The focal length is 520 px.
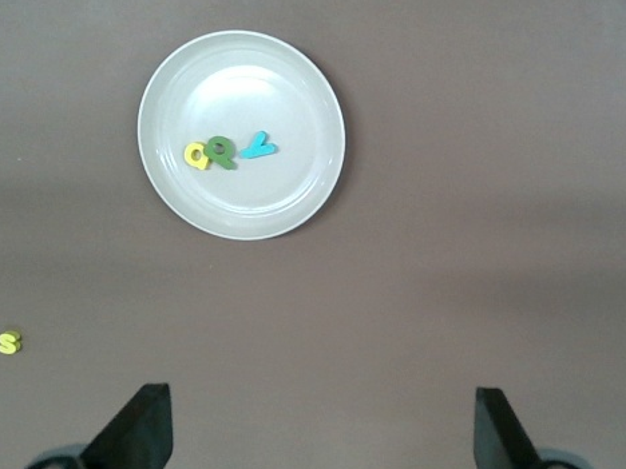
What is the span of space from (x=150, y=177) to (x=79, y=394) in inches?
11.30

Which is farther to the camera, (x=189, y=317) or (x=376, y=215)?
(x=189, y=317)

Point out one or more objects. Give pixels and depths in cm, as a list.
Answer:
- beige plate [242,88]: 50.2 cm

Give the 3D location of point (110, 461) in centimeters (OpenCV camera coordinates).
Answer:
(-4.4, 5.0, 12.1)

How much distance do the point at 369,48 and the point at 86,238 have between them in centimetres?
35.6

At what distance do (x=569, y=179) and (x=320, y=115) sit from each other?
0.254 metres

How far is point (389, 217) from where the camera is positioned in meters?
0.524

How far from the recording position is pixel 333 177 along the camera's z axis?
499 millimetres

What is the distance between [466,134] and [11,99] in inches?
17.95

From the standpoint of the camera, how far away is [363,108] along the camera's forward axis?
1.635 feet

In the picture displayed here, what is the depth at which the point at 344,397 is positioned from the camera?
0.587 meters

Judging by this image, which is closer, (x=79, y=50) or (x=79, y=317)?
(x=79, y=50)

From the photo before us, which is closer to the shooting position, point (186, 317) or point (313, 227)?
point (313, 227)

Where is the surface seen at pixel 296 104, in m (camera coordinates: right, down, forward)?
(-0.016, -0.126, 0.499)

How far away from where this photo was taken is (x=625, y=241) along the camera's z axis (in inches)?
19.67

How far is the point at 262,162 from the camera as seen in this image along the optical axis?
52.0 cm

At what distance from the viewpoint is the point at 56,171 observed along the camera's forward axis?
556 millimetres

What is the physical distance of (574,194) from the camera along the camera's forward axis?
49.4 cm
